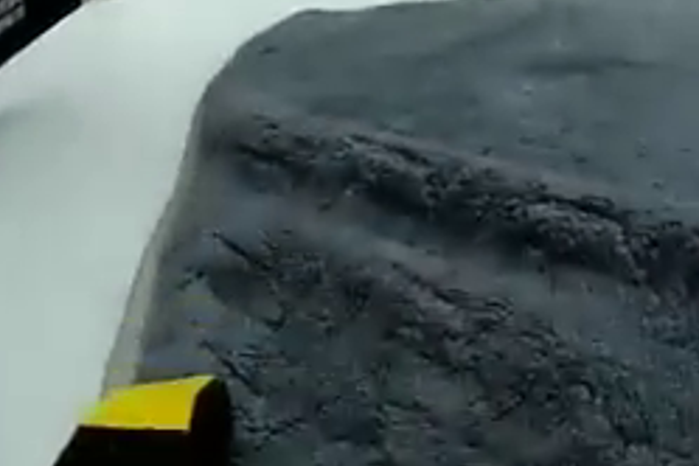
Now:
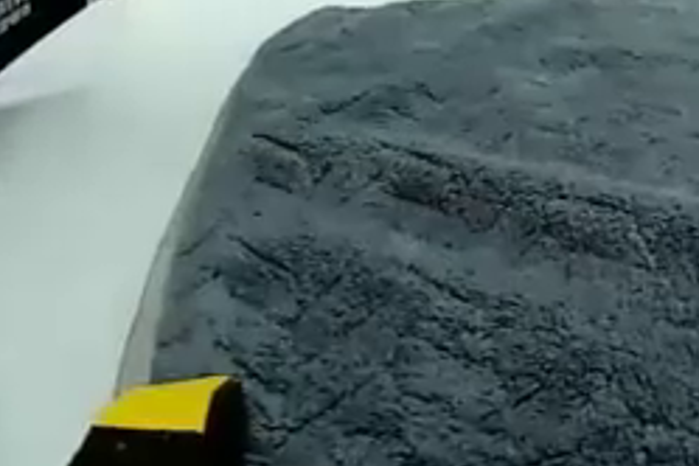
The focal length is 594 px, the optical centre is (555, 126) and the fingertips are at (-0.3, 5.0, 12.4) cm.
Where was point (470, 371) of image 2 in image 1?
[452, 380]
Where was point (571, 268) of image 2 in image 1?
[557, 279]
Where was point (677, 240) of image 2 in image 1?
[668, 251]
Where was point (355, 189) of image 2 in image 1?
[336, 194]
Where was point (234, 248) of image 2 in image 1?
[218, 248]
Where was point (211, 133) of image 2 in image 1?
[192, 137]
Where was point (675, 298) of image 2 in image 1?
[664, 315]
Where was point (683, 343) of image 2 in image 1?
[671, 362]
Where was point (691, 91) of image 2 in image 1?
[683, 97]
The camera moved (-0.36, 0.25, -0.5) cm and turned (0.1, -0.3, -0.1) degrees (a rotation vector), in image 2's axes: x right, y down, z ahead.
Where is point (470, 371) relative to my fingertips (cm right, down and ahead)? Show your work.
In image 1: (452, 380)
Lens distortion: too large to triangulate
Estimated depth ≈ 12.5 cm
Right of the camera ≈ -1.9 cm
Down from the camera ≈ 5.5 cm
From the fingertips = (right, down, depth) - fingertips = (-1.9, 5.5, 12.5) - (-0.3, 5.0, 12.4) = (-1.6, 0.5, 0.1) cm
Would closing now pinch that exact spot? yes
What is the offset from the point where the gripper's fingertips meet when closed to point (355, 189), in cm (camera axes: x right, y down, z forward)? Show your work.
In image 1: (336, 194)
Lens distortion: too large to triangulate
Estimated depth ≈ 18.3 cm
Right of the camera ≈ -6.5 cm
Down from the camera ≈ 2.0 cm
From the fingertips = (right, down, depth) - fingertips = (-6.5, 2.0, 18.3) - (-0.3, 5.0, 12.4) = (-6.2, -3.0, 5.9) cm
Would closing now pinch that exact spot? no
